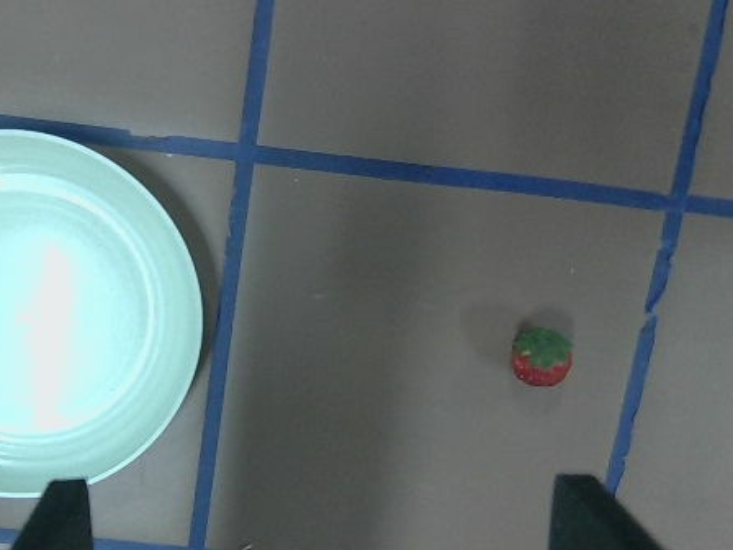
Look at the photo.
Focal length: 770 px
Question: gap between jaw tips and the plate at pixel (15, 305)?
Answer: 30.7 centimetres

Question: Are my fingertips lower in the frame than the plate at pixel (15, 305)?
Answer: Yes

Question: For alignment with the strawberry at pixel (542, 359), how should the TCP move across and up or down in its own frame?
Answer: Right 13.1 centimetres, then down 3.8 centimetres

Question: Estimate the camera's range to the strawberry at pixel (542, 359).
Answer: 40.8 centimetres

